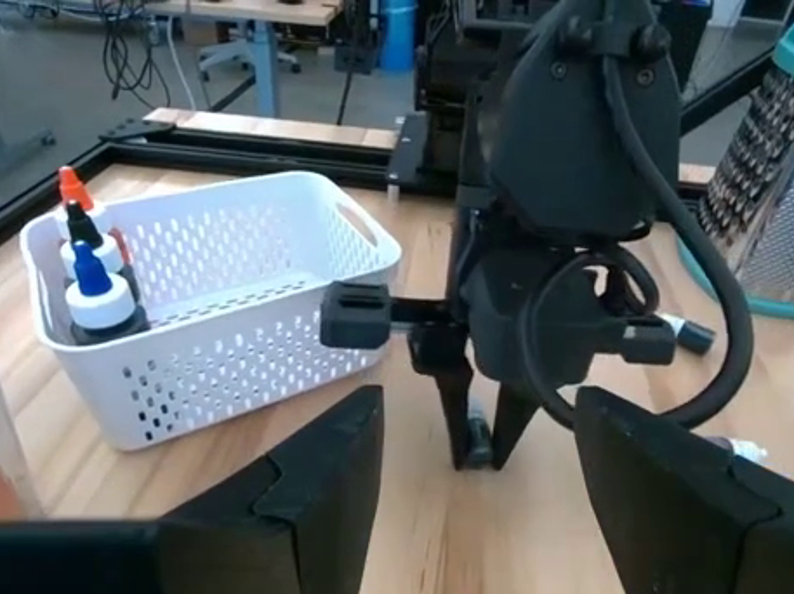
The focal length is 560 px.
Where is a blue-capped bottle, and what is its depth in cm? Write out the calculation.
Position in the image: (108, 315)
Edge pixels: (89, 245), (113, 340)
Apparent size = √((113 − 89)² + (340 − 245)²) = 98 px
Real size ≈ 4.6 cm
Depth = focal length × real size ÷ apparent size = 560 × 4.6 ÷ 98 = 26.3 cm
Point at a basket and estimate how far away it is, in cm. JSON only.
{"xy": [240, 244], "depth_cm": 42.3}
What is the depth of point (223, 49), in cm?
343.9
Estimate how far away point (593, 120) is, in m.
0.179
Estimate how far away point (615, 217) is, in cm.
18.9
